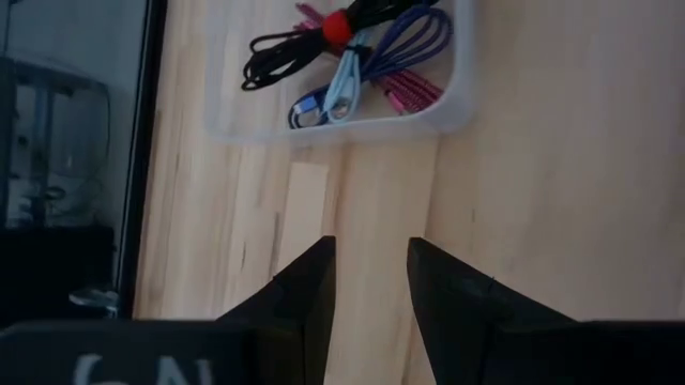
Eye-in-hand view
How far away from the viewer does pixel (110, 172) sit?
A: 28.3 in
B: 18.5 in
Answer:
B
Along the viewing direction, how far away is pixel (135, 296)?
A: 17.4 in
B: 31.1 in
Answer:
A
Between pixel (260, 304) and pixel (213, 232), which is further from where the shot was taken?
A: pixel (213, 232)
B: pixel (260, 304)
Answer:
A
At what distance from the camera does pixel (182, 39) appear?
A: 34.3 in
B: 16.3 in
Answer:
B
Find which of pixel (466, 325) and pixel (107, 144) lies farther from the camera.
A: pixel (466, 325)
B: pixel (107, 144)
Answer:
B
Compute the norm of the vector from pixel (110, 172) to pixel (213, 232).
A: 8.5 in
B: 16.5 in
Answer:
A
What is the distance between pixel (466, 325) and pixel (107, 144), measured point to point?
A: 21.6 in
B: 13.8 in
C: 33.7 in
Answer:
A
